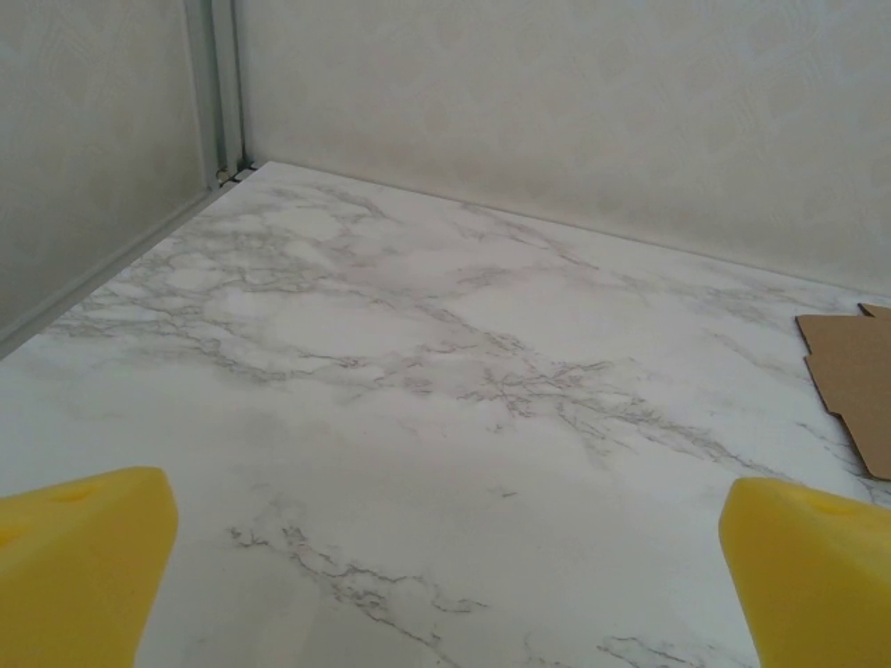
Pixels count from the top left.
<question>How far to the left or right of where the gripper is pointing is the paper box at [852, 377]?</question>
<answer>right: 25.1 cm</answer>
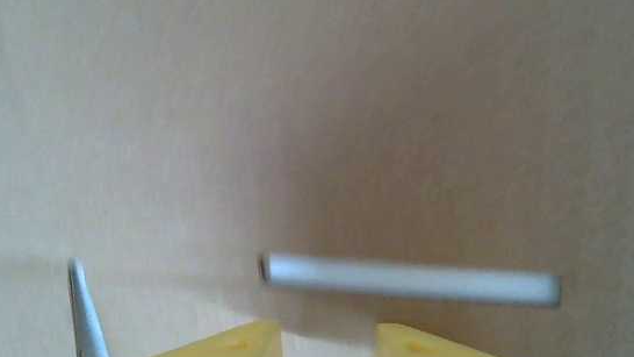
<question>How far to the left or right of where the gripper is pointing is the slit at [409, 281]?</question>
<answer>right: 1.6 cm</answer>
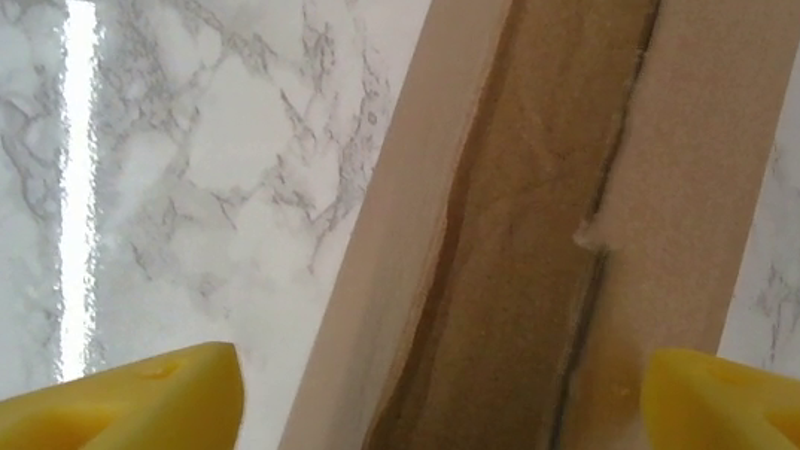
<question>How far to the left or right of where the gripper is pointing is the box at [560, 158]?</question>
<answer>right: 2.0 cm</answer>
